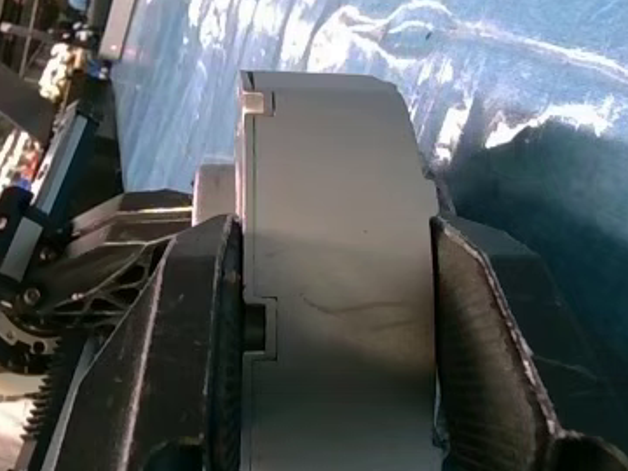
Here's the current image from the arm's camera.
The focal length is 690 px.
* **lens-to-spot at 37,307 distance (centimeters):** 18.3
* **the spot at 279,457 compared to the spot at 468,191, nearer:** spot at 279,457
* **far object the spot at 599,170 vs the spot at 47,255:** spot at 47,255
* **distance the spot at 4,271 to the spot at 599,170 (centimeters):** 14.9
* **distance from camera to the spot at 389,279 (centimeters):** 8.7
